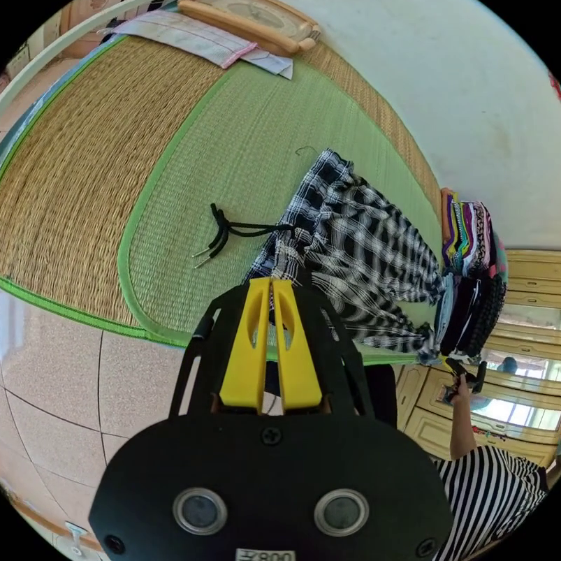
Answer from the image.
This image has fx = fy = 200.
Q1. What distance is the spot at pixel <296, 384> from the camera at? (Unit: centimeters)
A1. Looks like 6.5 centimeters.

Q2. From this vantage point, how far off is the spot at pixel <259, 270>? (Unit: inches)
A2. The spot at pixel <259, 270> sits about 9.0 inches away.

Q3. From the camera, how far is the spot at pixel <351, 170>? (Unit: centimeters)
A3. About 29.4 centimeters.

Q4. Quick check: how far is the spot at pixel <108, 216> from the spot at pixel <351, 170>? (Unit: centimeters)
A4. Around 35.1 centimeters, point to point.

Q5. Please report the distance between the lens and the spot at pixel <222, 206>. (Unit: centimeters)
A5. 20.8 centimeters or so.

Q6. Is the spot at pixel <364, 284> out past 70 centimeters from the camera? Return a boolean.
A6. false

